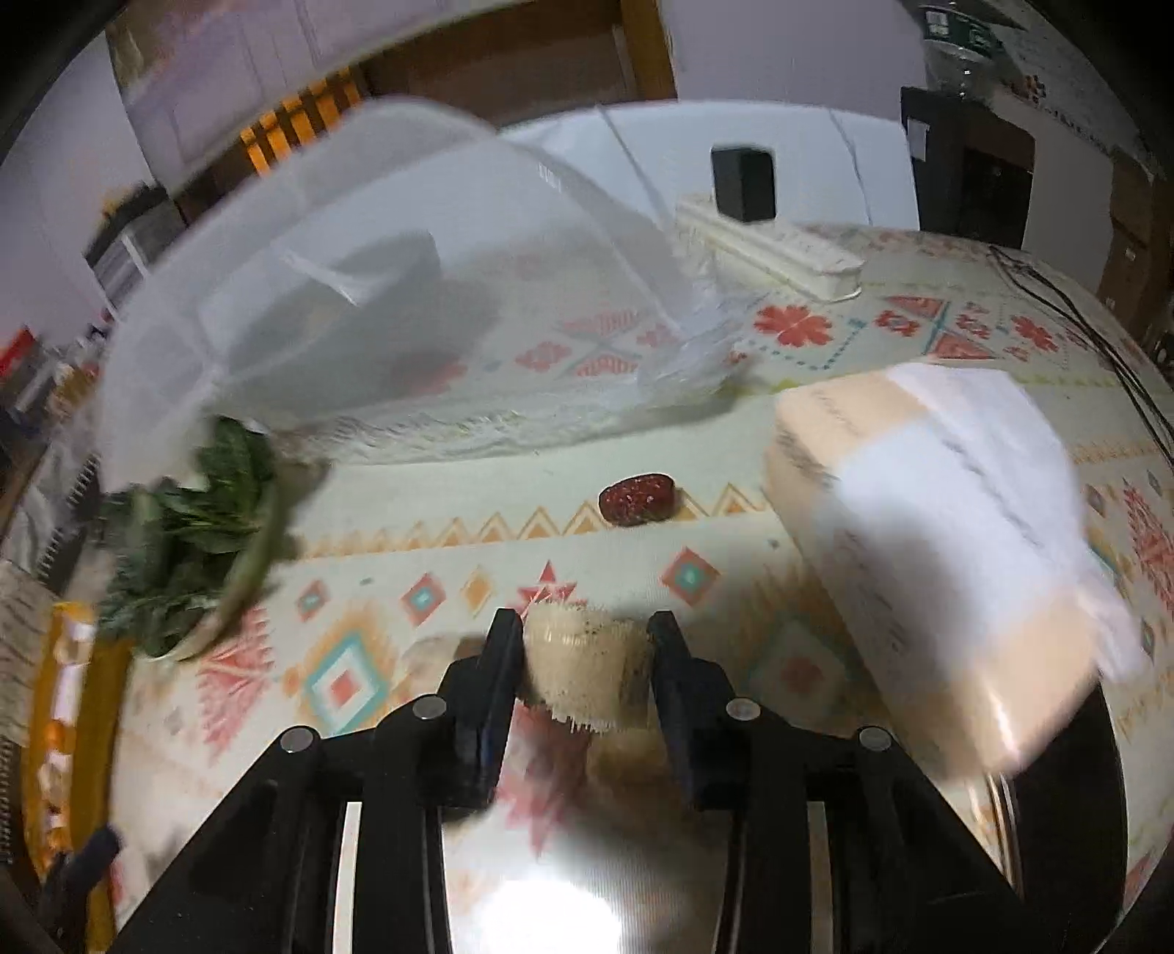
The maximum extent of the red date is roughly 0.033 meters.
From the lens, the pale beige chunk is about 0.099 meters away.
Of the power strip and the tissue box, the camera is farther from the power strip.
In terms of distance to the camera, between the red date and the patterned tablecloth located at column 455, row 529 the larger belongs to the patterned tablecloth.
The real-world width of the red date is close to 0.021 meters.
